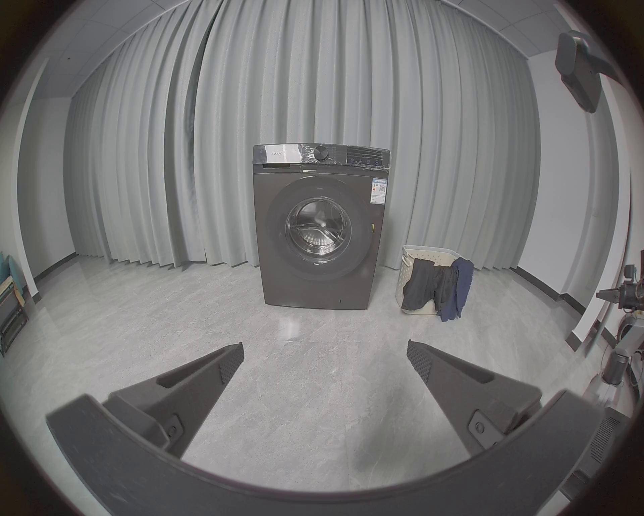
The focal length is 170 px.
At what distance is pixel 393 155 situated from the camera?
1103 millimetres

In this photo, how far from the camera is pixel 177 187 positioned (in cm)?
109.1

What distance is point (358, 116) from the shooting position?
0.967m

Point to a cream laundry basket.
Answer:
(428,258)

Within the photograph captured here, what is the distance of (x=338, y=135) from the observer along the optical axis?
41.30 inches

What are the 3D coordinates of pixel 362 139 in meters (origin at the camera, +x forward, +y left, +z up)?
(1.041, -0.276, 0.805)

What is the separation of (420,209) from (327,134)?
35.62 inches

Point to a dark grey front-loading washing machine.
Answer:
[319, 225]

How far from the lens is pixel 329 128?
1010mm

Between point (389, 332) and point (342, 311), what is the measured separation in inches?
11.01

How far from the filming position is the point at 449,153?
107.5 cm

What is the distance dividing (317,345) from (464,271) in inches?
32.83

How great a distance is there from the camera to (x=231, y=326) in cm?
80.4

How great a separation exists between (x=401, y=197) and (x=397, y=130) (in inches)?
20.11

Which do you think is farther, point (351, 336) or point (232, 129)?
point (232, 129)

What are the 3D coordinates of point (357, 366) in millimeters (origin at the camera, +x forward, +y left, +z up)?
(645, -146, -448)

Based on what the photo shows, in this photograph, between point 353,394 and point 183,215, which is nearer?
point 353,394

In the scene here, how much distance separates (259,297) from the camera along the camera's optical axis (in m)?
1.048

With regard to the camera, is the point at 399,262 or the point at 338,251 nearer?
the point at 338,251
